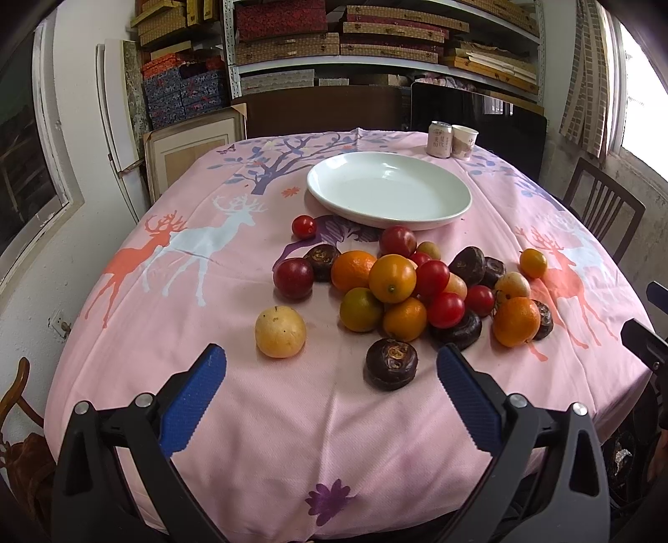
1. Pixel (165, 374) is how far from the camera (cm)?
It's roughly 17.6 centimetres from the lens.
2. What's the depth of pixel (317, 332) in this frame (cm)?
Maybe 21.7 centimetres.
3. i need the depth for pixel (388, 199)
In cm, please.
37.6 centimetres from the camera.
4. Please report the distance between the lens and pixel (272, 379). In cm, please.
18.2 centimetres.
